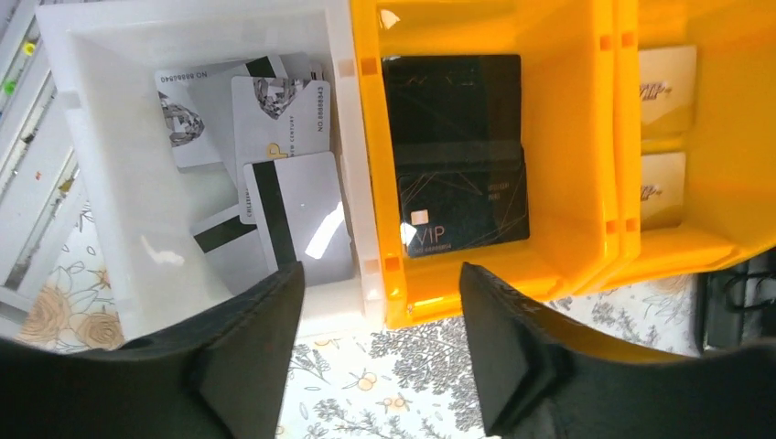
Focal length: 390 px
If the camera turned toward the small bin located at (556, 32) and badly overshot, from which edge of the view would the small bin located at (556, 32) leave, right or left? left
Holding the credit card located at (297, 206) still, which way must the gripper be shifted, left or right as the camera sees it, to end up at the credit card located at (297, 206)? left
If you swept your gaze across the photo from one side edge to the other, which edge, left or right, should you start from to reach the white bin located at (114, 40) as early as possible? left
